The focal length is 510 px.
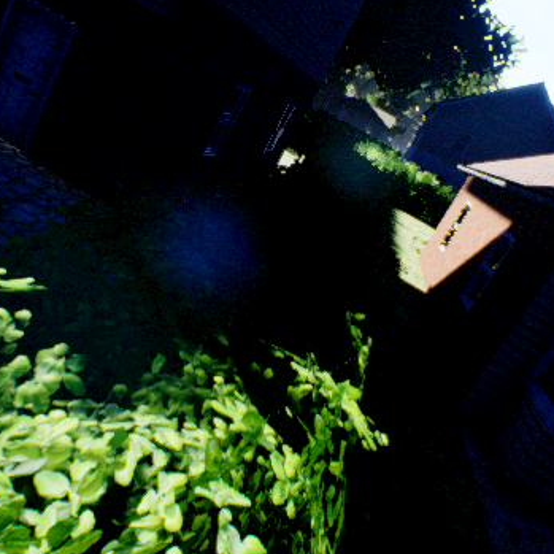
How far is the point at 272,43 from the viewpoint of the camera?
962 cm

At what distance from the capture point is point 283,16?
9.29m

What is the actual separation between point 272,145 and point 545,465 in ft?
37.1

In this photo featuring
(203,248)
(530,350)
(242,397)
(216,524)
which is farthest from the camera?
(530,350)

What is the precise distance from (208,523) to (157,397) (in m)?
0.35

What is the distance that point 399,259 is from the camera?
15.5 m

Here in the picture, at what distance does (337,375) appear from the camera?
239 cm

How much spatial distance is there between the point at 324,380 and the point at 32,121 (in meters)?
7.89

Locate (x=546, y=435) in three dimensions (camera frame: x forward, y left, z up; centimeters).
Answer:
(632, -323, -184)

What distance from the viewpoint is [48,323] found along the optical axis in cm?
158

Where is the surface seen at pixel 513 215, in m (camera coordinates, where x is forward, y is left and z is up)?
(9.68, -4.62, 1.23)

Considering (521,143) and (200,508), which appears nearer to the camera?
(200,508)

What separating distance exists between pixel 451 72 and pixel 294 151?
31058 millimetres

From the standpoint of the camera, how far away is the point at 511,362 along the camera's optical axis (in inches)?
289

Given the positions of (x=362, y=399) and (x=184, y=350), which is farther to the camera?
(x=362, y=399)

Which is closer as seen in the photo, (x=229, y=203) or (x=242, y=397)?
(x=242, y=397)

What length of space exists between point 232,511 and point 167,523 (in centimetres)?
22

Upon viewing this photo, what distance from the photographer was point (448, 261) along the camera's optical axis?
42.3 ft

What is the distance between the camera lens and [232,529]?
1.16 meters

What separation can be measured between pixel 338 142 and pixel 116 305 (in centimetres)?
2748

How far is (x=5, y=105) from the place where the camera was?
8137 mm

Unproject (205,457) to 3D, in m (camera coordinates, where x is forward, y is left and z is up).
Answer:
(1.25, 0.16, -0.40)

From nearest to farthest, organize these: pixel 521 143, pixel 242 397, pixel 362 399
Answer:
pixel 242 397 < pixel 362 399 < pixel 521 143
